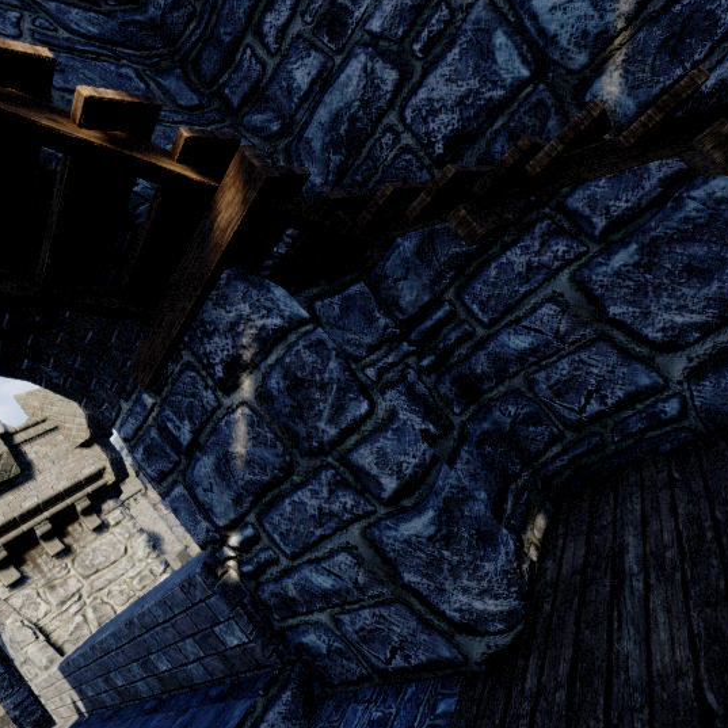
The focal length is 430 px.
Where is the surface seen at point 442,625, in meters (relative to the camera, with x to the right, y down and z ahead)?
(0.47, 1.56, 2.60)

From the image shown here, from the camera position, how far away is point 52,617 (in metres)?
10.3

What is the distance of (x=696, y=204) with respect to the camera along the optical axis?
8.53 feet

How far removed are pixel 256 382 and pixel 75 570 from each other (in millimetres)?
11907

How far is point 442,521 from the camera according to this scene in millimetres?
2431

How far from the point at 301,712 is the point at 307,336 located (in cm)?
302

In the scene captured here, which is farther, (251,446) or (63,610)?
(63,610)

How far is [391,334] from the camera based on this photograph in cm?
356

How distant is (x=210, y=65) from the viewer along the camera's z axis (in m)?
3.78

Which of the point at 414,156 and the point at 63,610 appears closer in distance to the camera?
the point at 414,156

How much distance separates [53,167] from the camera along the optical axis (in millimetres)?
2309

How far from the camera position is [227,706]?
356 cm

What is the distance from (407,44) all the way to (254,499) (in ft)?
11.1

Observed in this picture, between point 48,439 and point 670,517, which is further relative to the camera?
point 48,439

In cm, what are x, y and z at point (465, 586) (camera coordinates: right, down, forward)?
(56, 123, 242)

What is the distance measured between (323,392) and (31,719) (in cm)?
1992

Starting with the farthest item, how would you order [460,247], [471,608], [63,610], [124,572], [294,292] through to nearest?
1. [124,572]
2. [63,610]
3. [460,247]
4. [294,292]
5. [471,608]

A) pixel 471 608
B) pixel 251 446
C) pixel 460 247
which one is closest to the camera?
pixel 471 608

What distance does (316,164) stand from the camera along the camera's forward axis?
3.68 metres

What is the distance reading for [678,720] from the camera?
1.67 m

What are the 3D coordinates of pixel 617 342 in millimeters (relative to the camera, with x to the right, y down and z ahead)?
(1772, -155, 3066)

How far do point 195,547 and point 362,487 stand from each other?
187 feet

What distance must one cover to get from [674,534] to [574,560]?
631 mm
